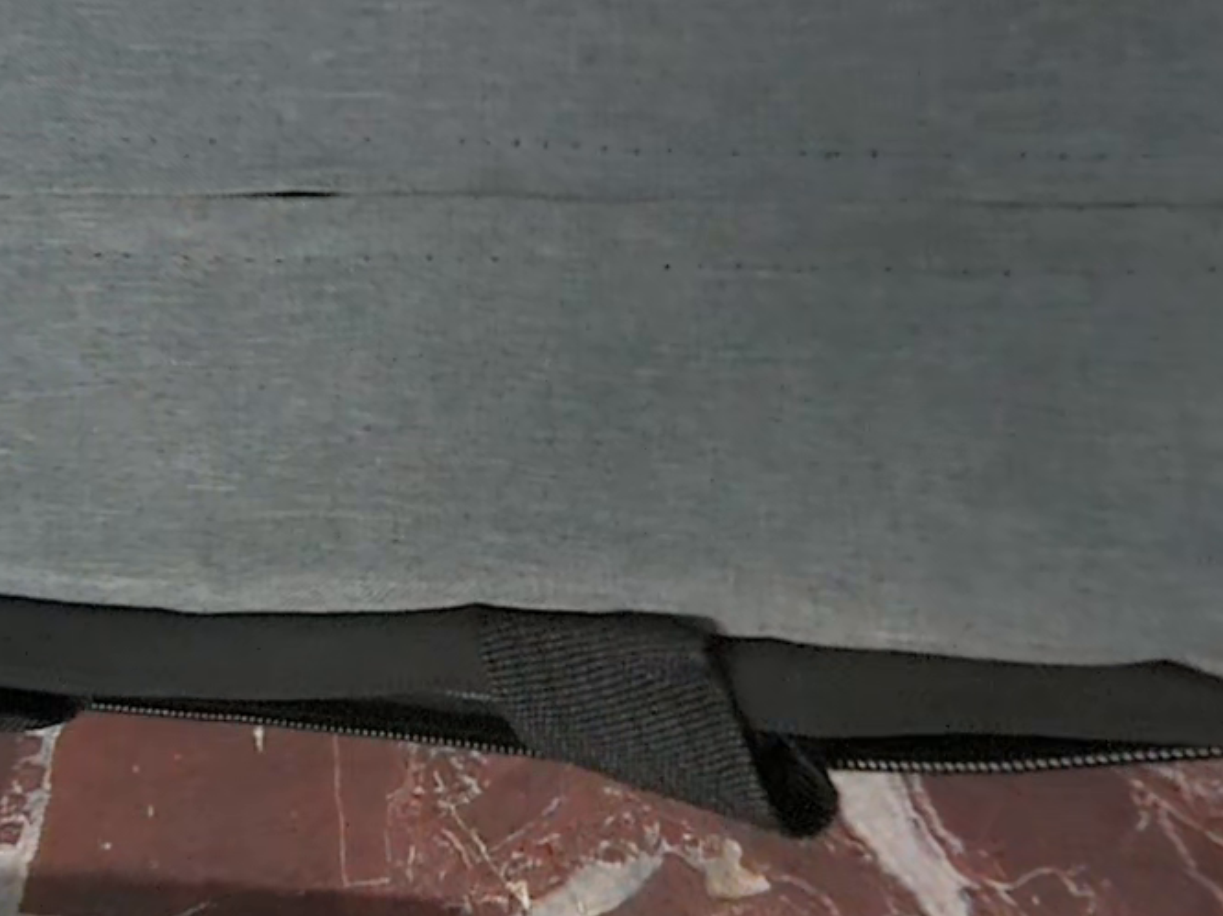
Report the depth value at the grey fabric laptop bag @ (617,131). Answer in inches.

Around 7.6 in.

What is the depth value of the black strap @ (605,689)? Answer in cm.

Its depth is about 18.2 cm.

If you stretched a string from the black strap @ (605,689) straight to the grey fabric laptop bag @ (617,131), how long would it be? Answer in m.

~0.081 m

